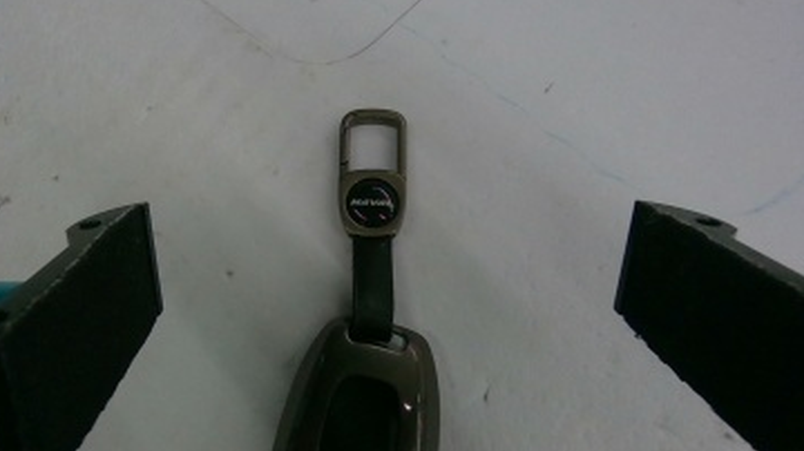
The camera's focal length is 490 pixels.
Hey, how would you shift the dark key fob seen at (x=362, y=407) so it ends up where the metal clasp seen at (x=374, y=141) is? Use the camera's left/right, up/down and forward/back. [mm]
Right: 6 mm, up: 70 mm, forward: 36 mm
Does the metal clasp have a width smaller than 8 mm?
No
